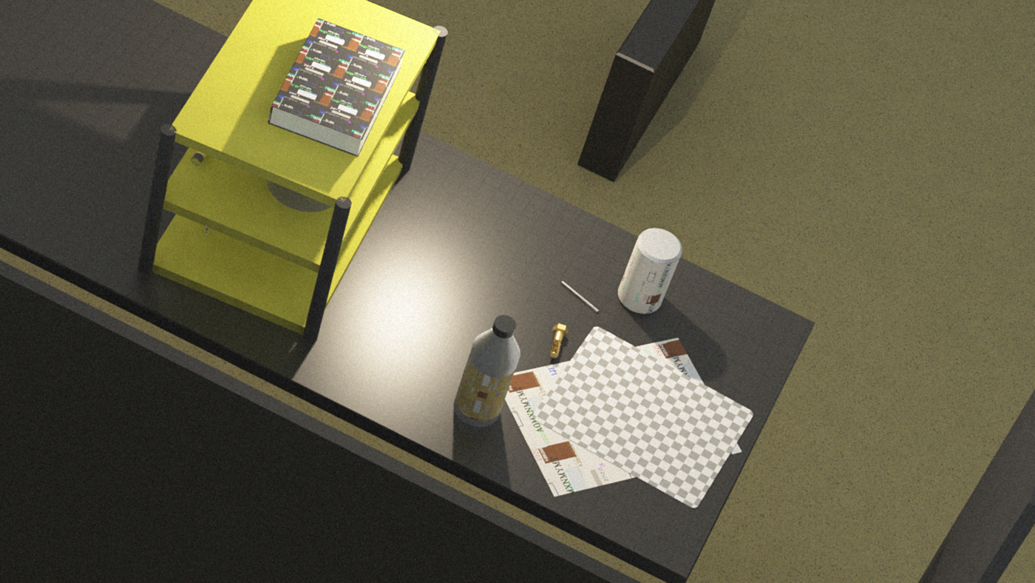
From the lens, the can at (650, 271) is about 3.7 m away.
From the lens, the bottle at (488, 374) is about 3.5 m away.
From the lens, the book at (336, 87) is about 3.5 m away.
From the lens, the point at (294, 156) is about 3.4 m away.
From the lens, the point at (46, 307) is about 3.2 m away.
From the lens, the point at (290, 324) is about 3.6 m away.
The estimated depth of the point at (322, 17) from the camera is 3.6 m.
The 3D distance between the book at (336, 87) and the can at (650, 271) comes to 0.5 m.
